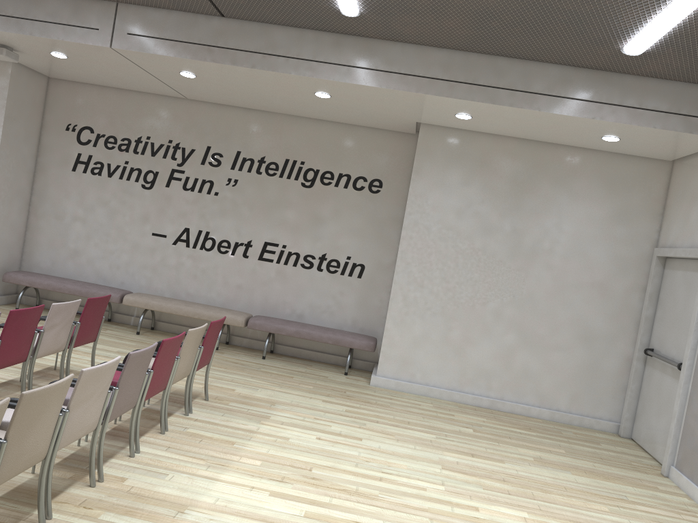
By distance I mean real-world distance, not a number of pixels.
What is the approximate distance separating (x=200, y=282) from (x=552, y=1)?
626cm

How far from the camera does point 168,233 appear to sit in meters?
9.14

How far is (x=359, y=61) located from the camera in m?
6.41

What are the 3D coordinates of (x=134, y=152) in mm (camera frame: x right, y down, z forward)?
(-3248, -1666, 9158)

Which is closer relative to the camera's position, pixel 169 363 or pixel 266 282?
pixel 169 363

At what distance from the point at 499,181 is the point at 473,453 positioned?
3543mm

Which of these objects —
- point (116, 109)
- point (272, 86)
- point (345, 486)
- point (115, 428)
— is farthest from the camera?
point (116, 109)

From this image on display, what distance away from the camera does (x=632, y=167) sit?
763cm

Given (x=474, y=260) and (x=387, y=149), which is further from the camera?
(x=387, y=149)

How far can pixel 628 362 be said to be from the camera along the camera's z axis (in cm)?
769

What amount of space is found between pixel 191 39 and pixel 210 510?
16.1ft

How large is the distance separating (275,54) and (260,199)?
2857 millimetres

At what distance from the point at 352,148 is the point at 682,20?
4.84m

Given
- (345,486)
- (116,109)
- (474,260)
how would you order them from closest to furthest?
1. (345,486)
2. (474,260)
3. (116,109)

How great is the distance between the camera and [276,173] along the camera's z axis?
8.95 m

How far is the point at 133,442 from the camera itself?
4502mm

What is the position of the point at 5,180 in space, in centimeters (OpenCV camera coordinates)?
(-495, -118, 871)

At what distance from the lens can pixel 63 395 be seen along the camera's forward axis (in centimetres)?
331

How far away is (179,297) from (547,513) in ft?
20.3

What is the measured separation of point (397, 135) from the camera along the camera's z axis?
8759mm

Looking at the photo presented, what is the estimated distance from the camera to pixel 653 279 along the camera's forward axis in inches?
293

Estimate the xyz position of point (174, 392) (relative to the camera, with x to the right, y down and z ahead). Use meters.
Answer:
(-1.80, 1.35, 6.24)
